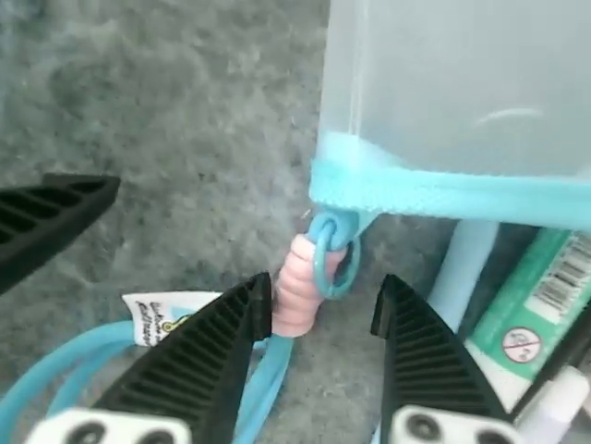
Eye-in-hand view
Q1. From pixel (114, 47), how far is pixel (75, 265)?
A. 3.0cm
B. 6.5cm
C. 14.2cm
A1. B. 6.5cm

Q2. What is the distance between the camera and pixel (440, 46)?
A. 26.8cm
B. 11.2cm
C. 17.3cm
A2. B. 11.2cm

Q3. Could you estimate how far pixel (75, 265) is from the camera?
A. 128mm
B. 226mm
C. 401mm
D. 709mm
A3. A. 128mm

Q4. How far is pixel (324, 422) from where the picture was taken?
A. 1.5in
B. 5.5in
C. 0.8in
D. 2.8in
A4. B. 5.5in

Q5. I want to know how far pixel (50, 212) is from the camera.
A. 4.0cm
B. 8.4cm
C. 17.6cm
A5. B. 8.4cm

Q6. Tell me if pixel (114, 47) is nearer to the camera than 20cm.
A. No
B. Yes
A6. B. Yes

